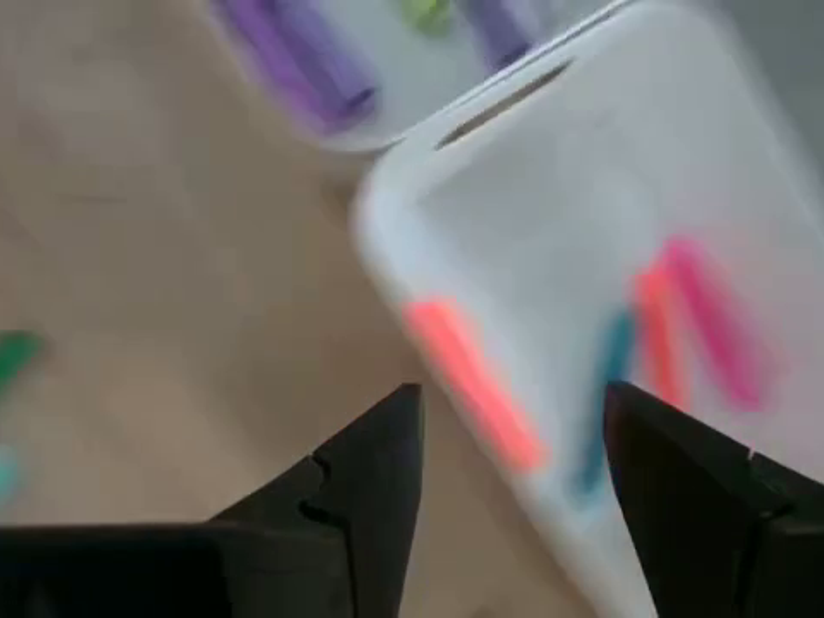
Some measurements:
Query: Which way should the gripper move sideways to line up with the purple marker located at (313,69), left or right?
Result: Left.
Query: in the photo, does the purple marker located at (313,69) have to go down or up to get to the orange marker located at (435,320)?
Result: Down.
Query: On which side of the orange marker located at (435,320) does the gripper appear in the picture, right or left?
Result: Right.
